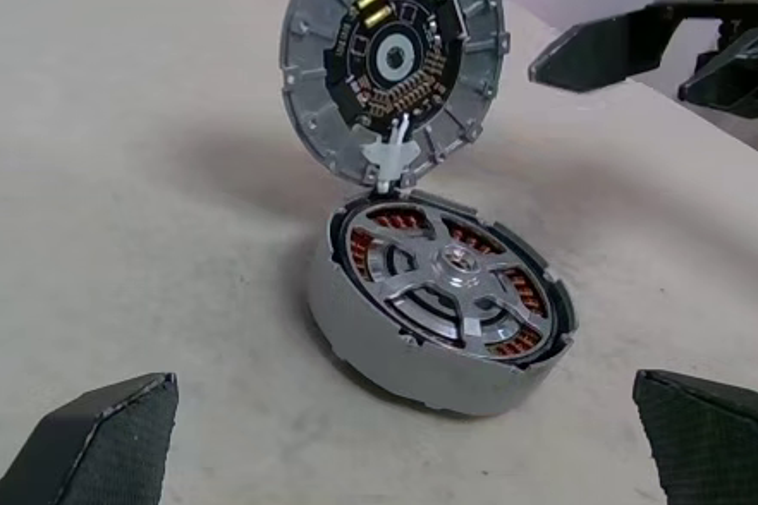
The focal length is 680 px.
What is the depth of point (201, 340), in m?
0.212
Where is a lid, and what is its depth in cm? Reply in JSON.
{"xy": [392, 36], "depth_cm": 23.1}
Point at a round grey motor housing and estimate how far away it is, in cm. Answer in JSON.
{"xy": [442, 308], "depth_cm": 22.0}
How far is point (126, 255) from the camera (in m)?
0.228
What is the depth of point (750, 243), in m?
0.424
